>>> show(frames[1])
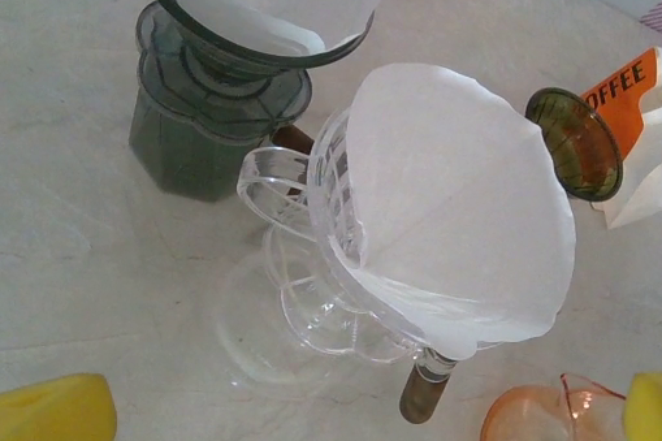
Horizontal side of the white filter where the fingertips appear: left
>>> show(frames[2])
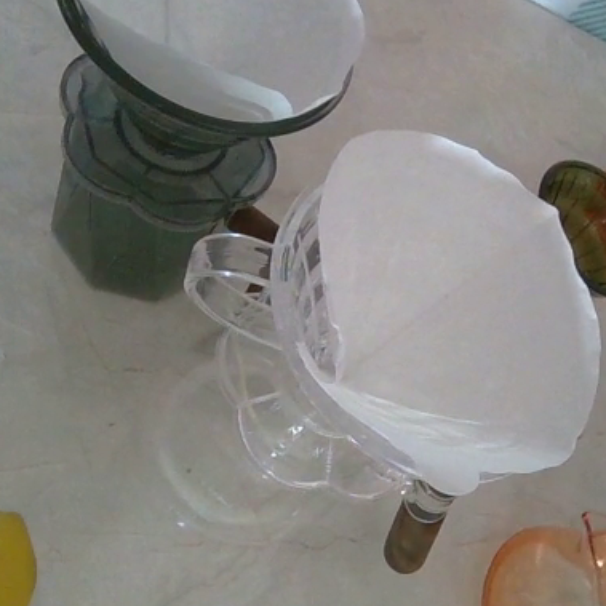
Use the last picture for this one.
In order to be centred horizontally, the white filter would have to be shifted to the left.
